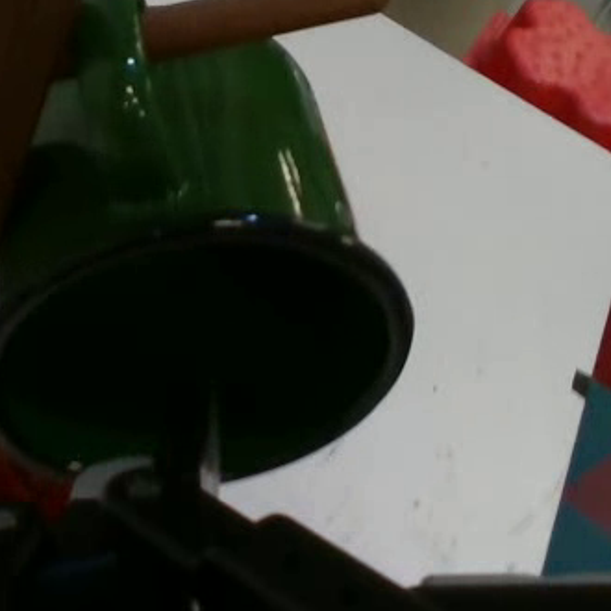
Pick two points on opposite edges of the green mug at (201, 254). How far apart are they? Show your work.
Real size ~ 8.3 cm
Edge pixels: (17, 196), (412, 322)
Size in pixels = sqrt((412 - 17)**2 + (322 - 196)**2) = 415 px
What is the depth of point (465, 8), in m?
1.69
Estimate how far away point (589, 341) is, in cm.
60.3
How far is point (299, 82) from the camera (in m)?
0.24
